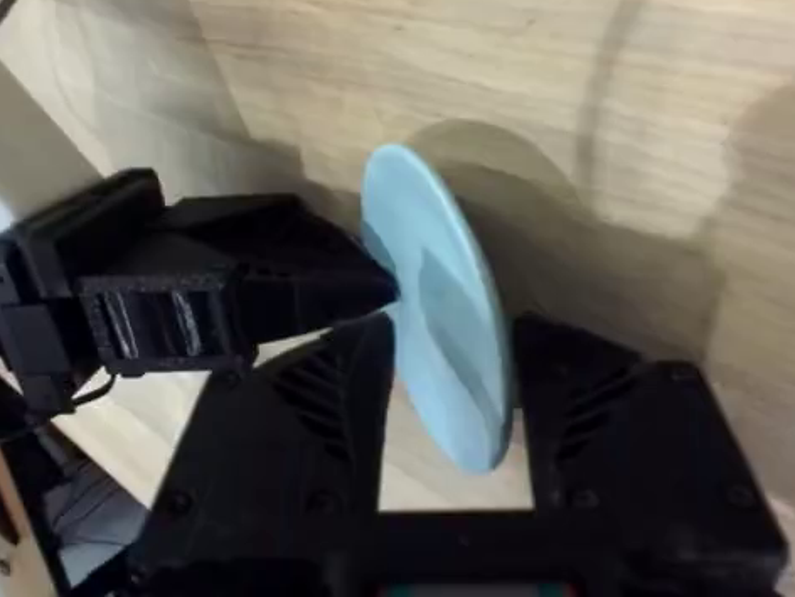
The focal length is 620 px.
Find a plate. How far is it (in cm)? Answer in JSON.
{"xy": [443, 319], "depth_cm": 20.4}
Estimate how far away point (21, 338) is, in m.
0.204
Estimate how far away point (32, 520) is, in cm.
135.0
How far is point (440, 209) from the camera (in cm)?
17.5
